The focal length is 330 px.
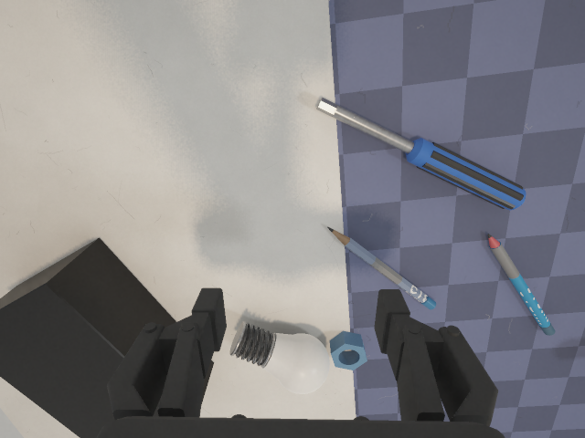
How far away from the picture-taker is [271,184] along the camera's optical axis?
0.214 meters

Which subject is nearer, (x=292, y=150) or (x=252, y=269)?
(x=292, y=150)

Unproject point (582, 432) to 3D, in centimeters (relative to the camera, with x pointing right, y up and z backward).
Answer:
(26.8, -19.7, -30.8)

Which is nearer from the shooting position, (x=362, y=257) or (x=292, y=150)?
(x=292, y=150)

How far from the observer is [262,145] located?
0.668 ft

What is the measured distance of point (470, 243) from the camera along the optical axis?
0.228 m

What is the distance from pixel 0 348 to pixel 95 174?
12.3cm

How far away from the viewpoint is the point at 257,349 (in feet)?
0.772

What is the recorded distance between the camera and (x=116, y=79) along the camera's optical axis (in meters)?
0.190

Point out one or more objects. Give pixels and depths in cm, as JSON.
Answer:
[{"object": "screwdriver", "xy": [437, 161], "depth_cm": 18.8}, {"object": "bulb", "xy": [284, 357], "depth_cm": 23.4}, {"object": "box", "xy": [75, 335], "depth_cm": 20.1}, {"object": "pen", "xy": [520, 286], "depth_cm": 23.2}, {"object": "pencil", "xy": [385, 269], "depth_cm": 23.0}, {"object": "nut", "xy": [347, 357], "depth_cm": 26.8}]

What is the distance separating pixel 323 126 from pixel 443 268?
0.133 metres

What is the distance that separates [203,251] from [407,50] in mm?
179

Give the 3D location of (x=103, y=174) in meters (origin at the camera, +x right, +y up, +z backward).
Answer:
(-0.122, 0.029, -0.215)

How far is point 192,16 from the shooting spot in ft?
0.576

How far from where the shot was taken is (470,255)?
0.232m

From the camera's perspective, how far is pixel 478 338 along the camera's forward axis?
26.3cm

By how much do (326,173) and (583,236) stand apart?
17.9 centimetres

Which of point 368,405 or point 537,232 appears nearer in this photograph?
point 537,232
